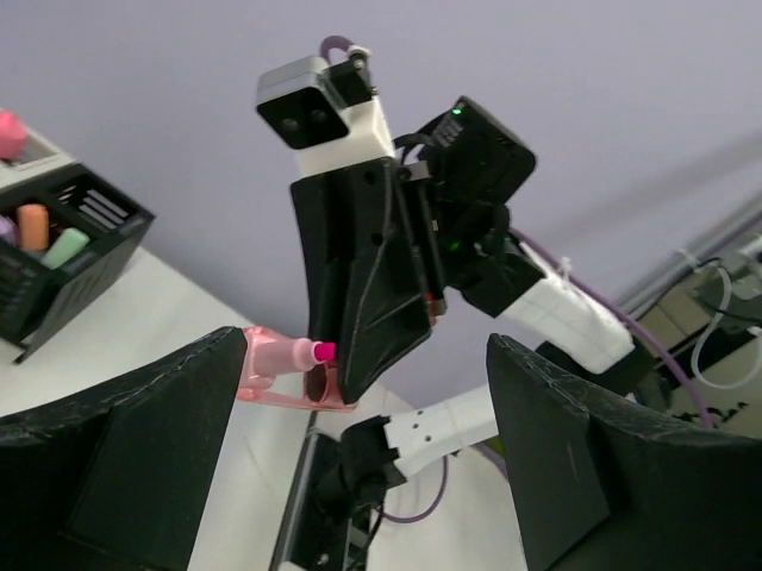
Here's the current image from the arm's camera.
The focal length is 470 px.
If you want to line up with the black organiser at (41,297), is it a left or a right move? It's left for the black organiser.
How much approach distance remains between the fingertips and the black organiser? [centimeters] 19.8 cm along the approach axis.
